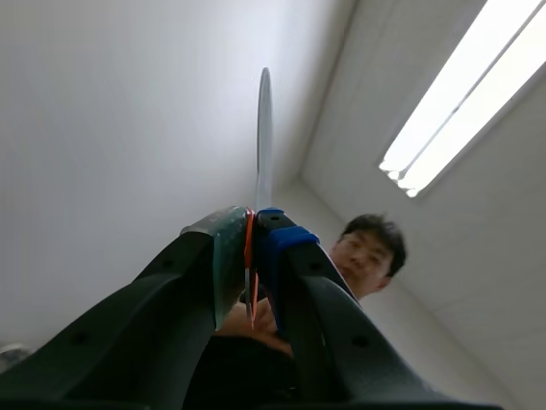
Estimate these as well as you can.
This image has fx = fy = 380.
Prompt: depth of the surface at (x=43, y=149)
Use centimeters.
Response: approximately 104.9cm

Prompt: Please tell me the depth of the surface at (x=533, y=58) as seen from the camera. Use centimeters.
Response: approximately 119.6cm

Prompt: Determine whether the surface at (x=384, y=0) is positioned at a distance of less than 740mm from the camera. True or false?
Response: false

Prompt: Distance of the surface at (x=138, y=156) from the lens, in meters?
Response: approximately 1.325m

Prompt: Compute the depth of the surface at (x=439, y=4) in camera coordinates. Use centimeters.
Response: approximately 132.5cm

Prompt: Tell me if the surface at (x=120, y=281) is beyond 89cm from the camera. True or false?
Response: true

